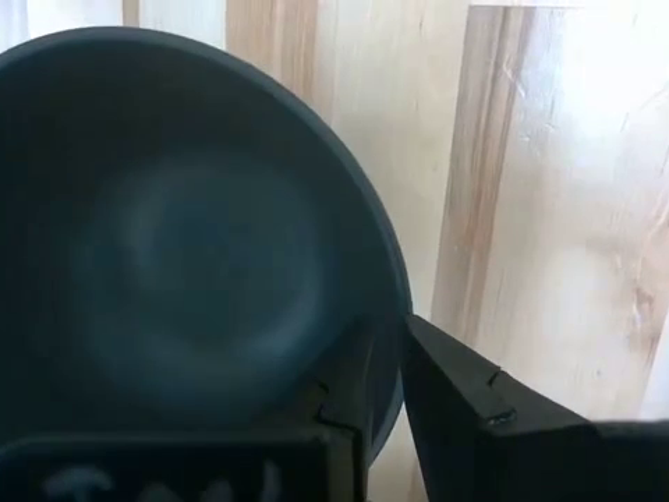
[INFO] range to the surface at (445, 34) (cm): 16.0
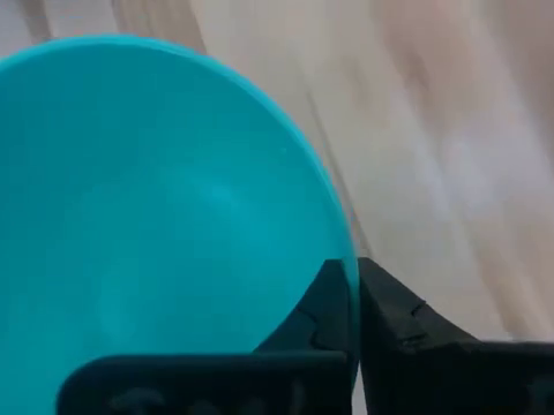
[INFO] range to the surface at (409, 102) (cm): 17.8
